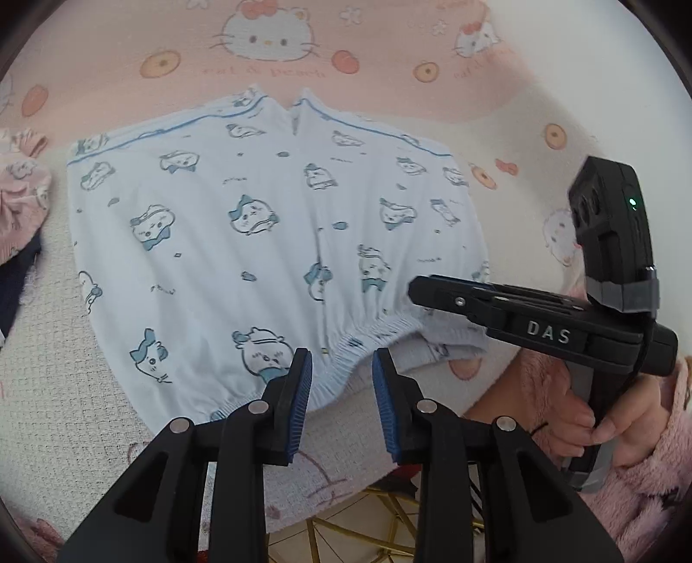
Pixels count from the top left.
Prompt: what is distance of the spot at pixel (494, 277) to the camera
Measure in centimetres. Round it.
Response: about 29 centimetres

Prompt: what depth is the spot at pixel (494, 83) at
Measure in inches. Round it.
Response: about 16 inches

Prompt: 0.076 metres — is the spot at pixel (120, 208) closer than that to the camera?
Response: no

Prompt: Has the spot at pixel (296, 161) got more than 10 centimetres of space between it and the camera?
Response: yes

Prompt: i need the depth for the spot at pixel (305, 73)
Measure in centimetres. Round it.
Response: about 32 centimetres

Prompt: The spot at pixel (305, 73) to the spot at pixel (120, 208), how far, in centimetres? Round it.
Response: about 35 centimetres

